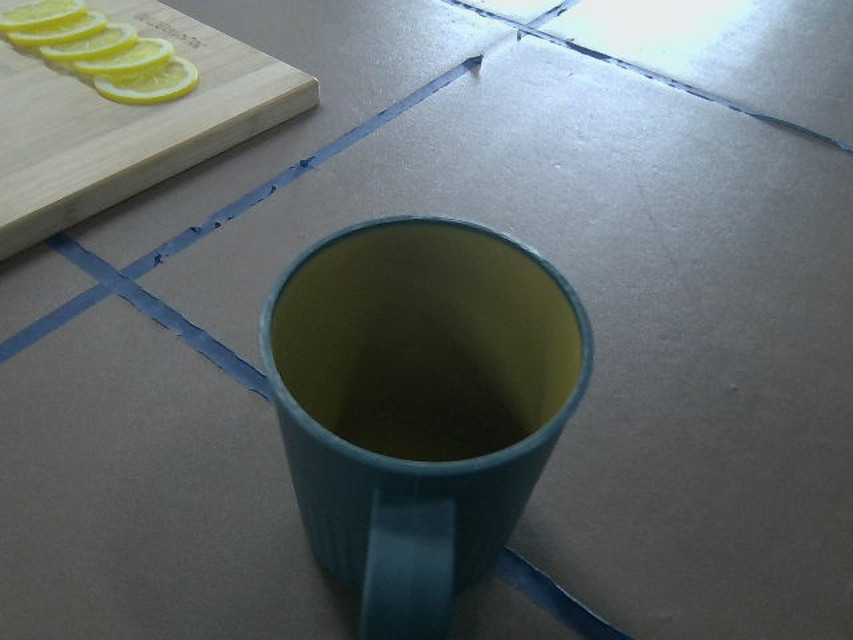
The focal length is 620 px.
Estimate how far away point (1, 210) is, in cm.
28.7
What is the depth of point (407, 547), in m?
0.128
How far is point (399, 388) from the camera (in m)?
0.222
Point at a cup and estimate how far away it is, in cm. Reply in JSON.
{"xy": [428, 347], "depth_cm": 20.9}
